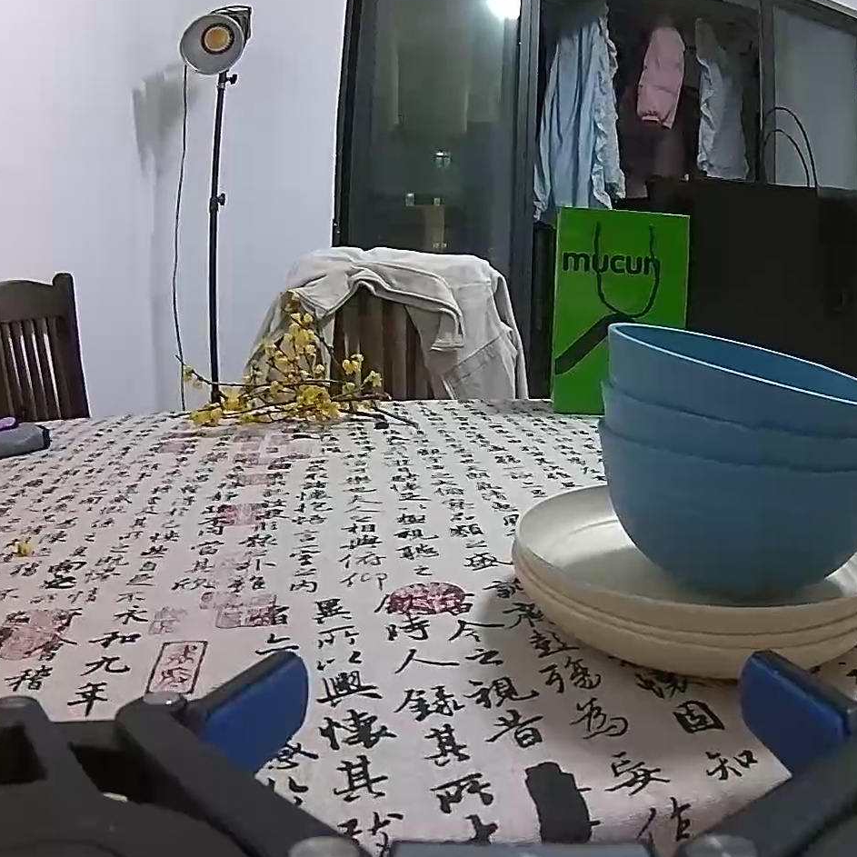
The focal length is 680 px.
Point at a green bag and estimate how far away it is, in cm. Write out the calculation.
Location: (621, 268)
Endpoints: (552, 309), (685, 315)
Size in the image = sqrt((685 - 552)^2 + (315 - 309)^2) = 133 px
Physical size: about 17.5 cm
Distance from the camera = focal length * physical size / size in the image = 680 * 17.5 / 133 = 89.5 cm
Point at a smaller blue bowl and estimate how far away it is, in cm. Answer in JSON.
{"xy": [651, 423], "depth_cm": 27.6}
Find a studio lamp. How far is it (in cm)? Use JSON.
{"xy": [216, 38], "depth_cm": 144.7}
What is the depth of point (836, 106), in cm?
247.8
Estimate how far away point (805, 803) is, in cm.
6.8
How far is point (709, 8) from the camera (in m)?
2.45
